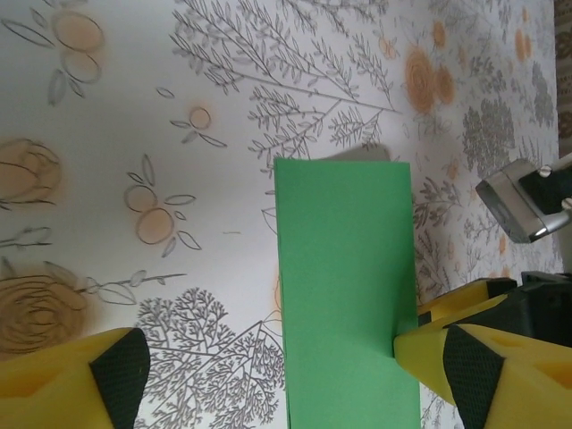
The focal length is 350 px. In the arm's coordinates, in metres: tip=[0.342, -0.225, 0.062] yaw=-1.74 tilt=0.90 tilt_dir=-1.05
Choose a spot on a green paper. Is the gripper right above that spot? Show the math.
Green paper: pixel (345, 295)
Spot straight below the gripper: (207, 316)
Gap right in the image ≈ 0.075 m
Gap up in the image ≈ 0.000 m
Image right, in the arm's axes = (cos(yaw), sin(yaw)) = (cos(-1.74), sin(-1.74)) = (-0.168, -0.986)
Image up, in the arm's axes = (-sin(yaw), cos(yaw)) = (0.986, -0.168)
Move = gap right · image right + gap up · image up = 0.075 · (-0.168, -0.986) + 0.000 · (0.986, -0.168) = (-0.013, -0.074) m
Goal = tip + move = (0.342, -0.225) + (-0.013, -0.074) = (0.329, -0.299) m
Distance to move = √((-0.013)² + (-0.074)²) = 0.075 m
Lined up (within 0.02 m)? 0.075 ≥ 0.02, so no
